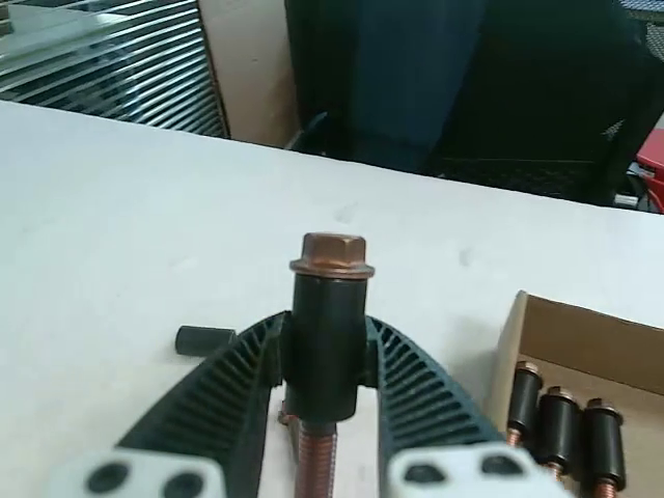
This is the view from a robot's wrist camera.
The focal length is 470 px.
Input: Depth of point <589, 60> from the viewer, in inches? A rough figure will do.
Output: 22 in.
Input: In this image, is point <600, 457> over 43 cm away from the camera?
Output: No.
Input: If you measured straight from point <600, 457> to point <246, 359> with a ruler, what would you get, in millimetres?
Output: 205 mm.
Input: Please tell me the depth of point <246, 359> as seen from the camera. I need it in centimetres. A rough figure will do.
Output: 11 cm.
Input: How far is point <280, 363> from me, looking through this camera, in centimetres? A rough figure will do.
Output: 12 cm.
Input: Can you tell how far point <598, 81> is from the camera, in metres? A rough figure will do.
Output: 0.58 m.
